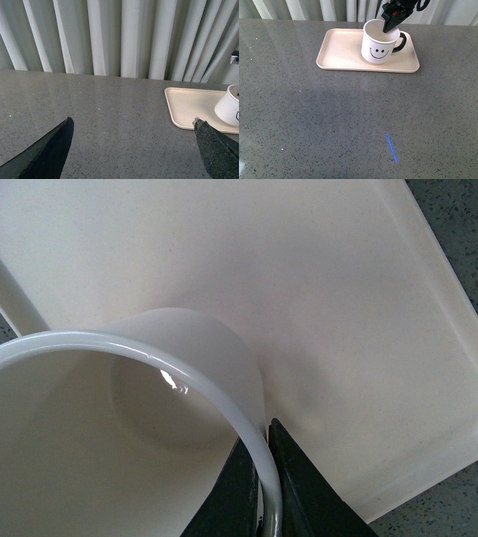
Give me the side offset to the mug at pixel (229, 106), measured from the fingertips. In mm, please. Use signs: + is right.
277
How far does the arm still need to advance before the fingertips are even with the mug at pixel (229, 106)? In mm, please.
235
